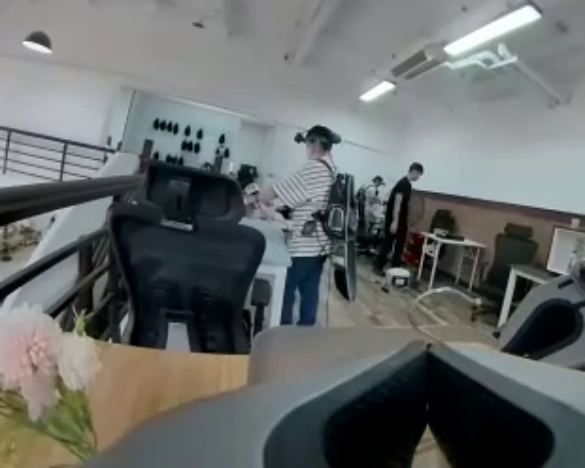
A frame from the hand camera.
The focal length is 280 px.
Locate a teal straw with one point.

This image doesn't seem to have a teal straw in it.

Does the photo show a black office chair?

yep

